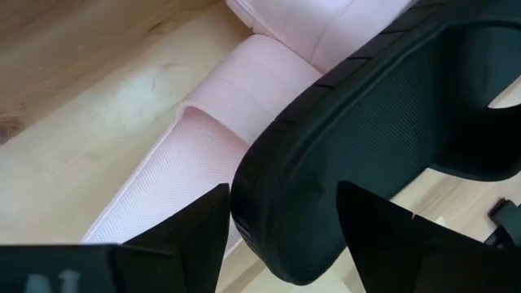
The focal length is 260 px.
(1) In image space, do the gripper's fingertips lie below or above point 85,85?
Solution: below
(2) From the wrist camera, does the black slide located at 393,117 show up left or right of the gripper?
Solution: right
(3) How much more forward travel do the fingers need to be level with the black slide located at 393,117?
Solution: about 0.034 metres
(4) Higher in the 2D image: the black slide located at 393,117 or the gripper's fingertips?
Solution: the black slide located at 393,117
